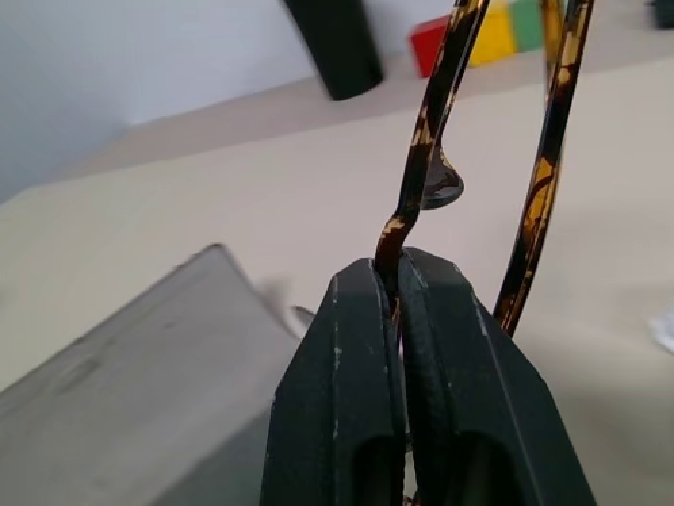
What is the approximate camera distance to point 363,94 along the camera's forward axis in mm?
509

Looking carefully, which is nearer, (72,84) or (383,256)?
(383,256)

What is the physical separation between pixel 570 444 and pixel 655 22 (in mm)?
403

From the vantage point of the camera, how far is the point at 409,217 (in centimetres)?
8.7

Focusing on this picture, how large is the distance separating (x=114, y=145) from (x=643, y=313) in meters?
0.77

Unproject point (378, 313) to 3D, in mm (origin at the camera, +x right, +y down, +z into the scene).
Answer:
(6, 8, 74)

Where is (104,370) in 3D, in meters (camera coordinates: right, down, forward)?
(-0.082, 0.042, 0.190)

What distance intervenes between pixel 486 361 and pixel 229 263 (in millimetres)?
152

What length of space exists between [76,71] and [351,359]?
0.90m

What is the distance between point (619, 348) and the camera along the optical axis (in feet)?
0.52

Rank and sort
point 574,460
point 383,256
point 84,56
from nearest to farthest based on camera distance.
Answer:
point 574,460
point 383,256
point 84,56

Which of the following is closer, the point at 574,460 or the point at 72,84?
the point at 574,460

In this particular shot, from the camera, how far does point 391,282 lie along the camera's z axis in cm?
8.9

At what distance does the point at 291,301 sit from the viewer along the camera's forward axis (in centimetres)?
23.4

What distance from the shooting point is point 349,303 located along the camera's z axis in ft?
0.25

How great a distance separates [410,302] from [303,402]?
23 mm

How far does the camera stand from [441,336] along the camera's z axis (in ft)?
0.23

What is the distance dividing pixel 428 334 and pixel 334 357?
1.3 cm

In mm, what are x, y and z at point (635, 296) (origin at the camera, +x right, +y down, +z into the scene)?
(95, 14, 169)

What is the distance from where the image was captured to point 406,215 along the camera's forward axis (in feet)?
0.28

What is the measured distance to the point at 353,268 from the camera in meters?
0.09

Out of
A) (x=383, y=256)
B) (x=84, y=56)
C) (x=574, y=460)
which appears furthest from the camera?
(x=84, y=56)

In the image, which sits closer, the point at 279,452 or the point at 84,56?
the point at 279,452
